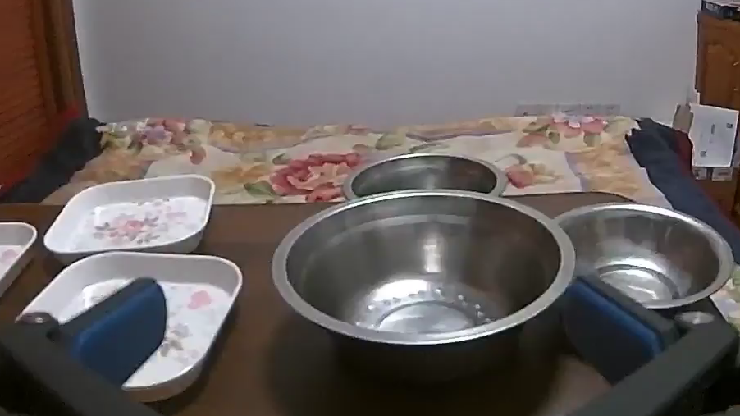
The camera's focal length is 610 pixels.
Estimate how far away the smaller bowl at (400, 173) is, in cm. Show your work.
Real size ≈ 12.9 cm
Opposite edges: (347, 177), (503, 173)
Size in pixels = √((503 - 347)² + (177 - 173)²) = 156 px
Depth = focal length · real size / size in pixels = 610 · 12.9 / 156 = 50.4 cm
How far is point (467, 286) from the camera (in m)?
0.40
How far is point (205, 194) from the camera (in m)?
0.58
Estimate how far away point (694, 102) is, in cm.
220.5
